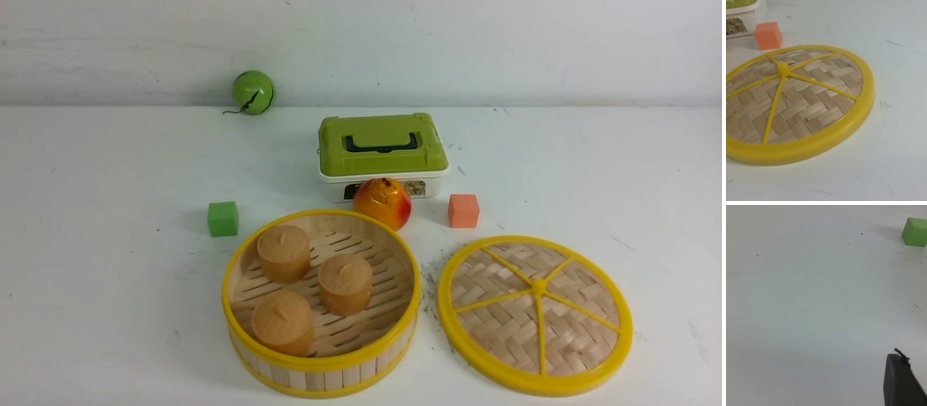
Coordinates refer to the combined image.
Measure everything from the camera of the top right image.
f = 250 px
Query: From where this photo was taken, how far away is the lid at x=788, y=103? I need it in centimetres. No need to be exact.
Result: The lid at x=788, y=103 sits about 30 cm away.
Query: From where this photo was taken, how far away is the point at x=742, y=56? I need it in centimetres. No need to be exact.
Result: The point at x=742, y=56 sits about 46 cm away.
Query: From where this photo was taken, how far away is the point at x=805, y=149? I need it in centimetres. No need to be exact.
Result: The point at x=805, y=149 sits about 27 cm away.
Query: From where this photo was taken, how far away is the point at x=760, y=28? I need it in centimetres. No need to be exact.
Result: The point at x=760, y=28 sits about 44 cm away.
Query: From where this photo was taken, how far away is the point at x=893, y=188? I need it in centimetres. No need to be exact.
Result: The point at x=893, y=188 sits about 24 cm away.
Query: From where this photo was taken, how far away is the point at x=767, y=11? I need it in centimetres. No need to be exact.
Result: The point at x=767, y=11 sits about 58 cm away.
